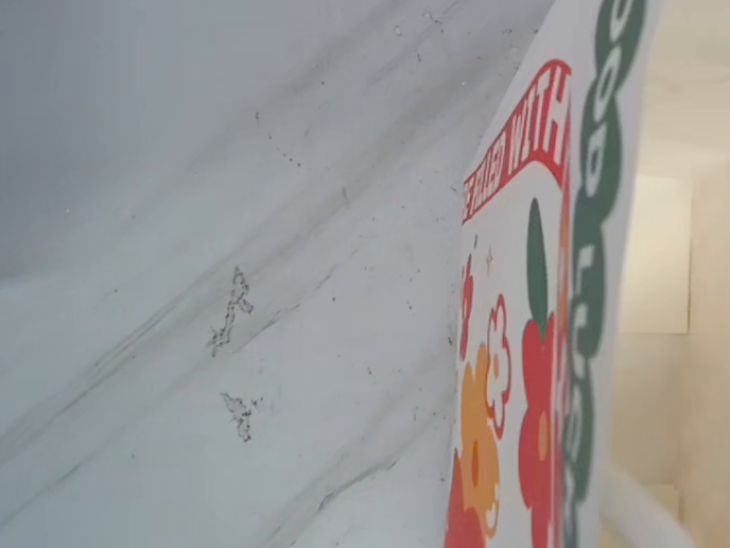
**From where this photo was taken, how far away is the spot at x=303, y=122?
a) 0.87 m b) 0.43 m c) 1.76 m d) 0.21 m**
b

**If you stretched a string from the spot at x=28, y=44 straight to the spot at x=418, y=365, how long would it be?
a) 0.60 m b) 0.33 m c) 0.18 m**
b

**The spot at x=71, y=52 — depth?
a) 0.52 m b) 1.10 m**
a

